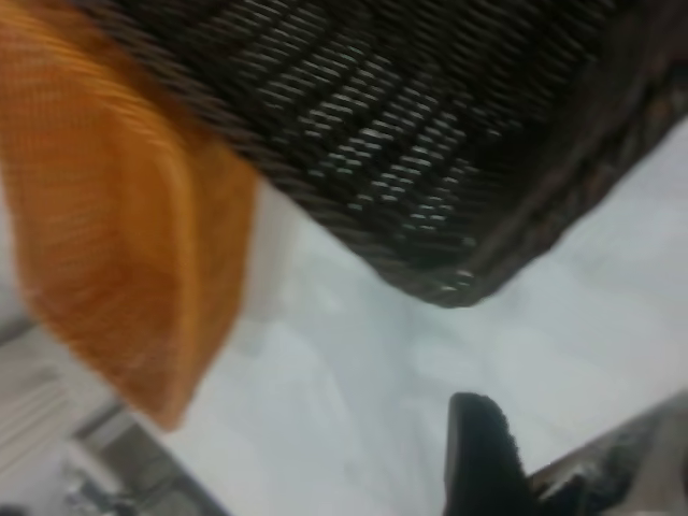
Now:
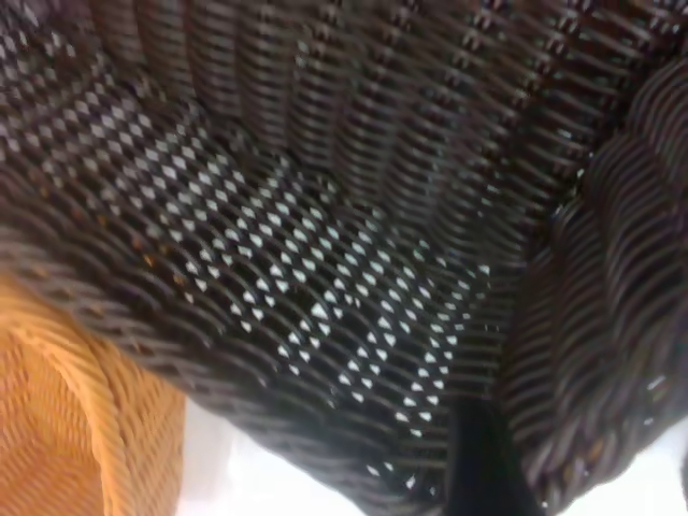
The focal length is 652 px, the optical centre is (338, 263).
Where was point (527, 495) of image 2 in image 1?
on the gripper
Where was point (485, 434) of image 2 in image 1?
on the gripper
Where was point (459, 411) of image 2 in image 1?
on the gripper
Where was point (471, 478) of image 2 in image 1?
on the gripper
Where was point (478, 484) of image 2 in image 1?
on the gripper
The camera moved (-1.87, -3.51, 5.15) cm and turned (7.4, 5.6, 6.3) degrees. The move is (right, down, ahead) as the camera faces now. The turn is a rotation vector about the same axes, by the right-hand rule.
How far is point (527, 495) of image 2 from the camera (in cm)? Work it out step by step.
Same point in image 1: it moves with the camera, so can't triangulate
Estimated depth ≈ 9.0 cm
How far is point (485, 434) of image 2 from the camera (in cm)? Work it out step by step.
Same point in image 1: it moves with the camera, so can't triangulate
Estimated depth ≈ 10.5 cm
